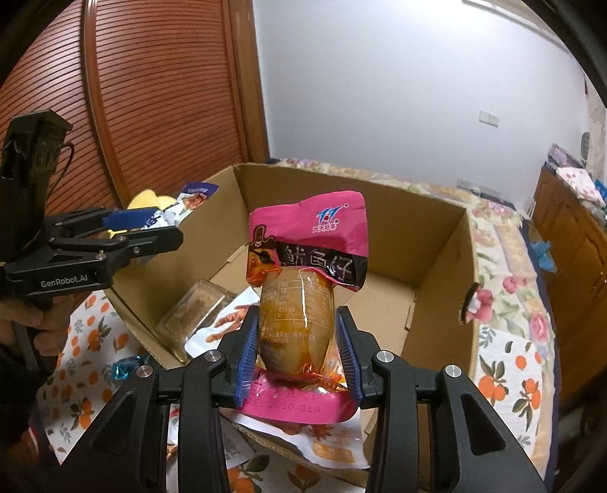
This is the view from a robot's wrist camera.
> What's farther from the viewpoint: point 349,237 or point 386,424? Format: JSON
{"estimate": "point 349,237"}
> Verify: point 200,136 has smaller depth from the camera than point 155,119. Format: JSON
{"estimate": false}
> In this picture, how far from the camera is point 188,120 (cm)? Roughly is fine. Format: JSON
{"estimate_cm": 78}
